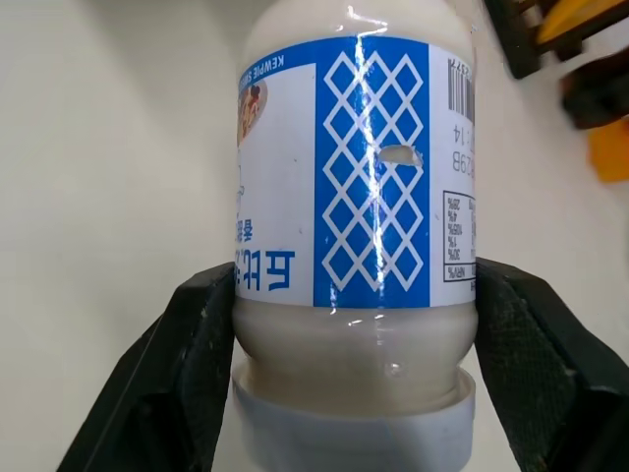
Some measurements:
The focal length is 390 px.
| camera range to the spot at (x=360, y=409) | 68 mm |
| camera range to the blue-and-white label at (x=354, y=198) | 70 mm |
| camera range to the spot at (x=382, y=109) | 72 mm |
